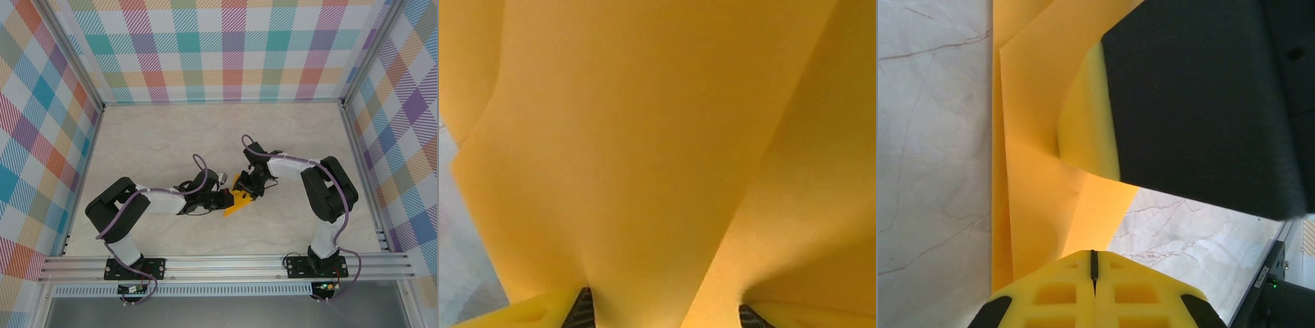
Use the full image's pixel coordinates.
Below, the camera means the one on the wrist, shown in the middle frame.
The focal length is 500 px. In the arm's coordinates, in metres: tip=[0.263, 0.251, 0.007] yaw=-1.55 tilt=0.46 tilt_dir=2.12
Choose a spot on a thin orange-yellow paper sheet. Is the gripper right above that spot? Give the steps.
Thin orange-yellow paper sheet: pixel (688, 71)
Spot straight below the gripper: (680, 304)
Gap right in the image ≈ 0.001 m
Gap up in the image ≈ 0.052 m
Image right, in the arm's axes = (cos(yaw), sin(yaw)) = (cos(-1.55), sin(-1.55)) = (0.021, -1.000)
Image up, in the arm's axes = (-sin(yaw), cos(yaw)) = (1.000, 0.021)
Move = gap right × image right + gap up × image up = 0.001 × (0.021, -1.000) + 0.052 × (1.000, 0.021) = (0.052, 0.000) m
Goal = tip + move = (0.263, 0.251) + (0.052, 0.000) = (0.315, 0.251) m
Distance to move = √(0.052² + 0.000²) = 0.052 m
Lined up (within 0.02 m)? 0.052 ≥ 0.02, so no
